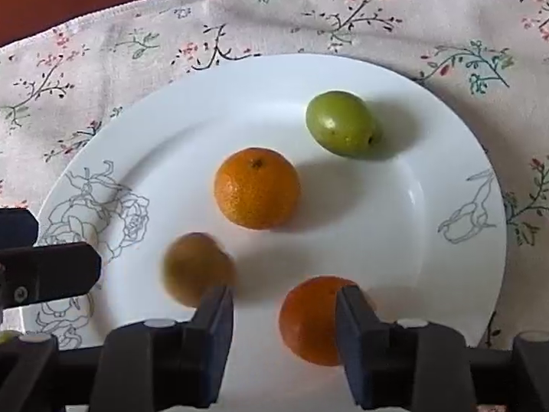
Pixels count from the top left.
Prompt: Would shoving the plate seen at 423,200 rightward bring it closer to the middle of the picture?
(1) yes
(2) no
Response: 2

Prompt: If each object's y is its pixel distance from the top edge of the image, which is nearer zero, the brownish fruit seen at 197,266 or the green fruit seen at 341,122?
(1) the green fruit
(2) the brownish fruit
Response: 1

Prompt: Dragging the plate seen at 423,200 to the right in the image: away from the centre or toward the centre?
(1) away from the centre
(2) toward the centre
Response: 1

